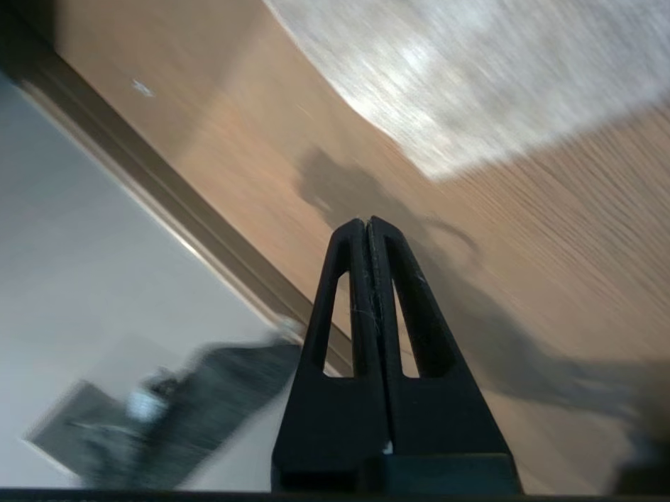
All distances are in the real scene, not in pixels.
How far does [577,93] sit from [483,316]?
0.305m

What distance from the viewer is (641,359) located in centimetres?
42.1

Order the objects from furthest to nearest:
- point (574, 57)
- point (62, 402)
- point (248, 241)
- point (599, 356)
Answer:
point (248, 241) → point (62, 402) → point (599, 356) → point (574, 57)

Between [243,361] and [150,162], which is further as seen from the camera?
[150,162]

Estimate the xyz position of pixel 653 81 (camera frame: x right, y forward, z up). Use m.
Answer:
(0.171, 0.246, 0.091)

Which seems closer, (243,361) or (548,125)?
(548,125)

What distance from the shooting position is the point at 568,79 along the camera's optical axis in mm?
268

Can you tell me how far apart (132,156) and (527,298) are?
56.4 centimetres

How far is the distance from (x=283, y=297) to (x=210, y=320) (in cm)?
11.9

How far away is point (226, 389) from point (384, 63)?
29.7 centimetres

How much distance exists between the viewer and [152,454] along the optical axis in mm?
368

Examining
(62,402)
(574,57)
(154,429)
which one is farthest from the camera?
(62,402)

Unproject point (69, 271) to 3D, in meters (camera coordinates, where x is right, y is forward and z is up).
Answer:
(-0.359, 0.609, -0.029)

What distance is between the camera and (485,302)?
1.651 feet

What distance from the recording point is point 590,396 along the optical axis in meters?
0.514

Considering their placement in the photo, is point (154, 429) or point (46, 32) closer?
point (154, 429)

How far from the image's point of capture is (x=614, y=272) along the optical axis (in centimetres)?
36.5

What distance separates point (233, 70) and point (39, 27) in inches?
14.68

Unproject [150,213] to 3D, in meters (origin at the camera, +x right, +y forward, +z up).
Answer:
(-0.274, 0.673, 0.056)

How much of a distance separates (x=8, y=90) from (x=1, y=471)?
48.9cm

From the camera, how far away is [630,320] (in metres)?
0.393

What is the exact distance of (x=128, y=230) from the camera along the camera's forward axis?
65.3cm

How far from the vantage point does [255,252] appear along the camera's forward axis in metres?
0.728
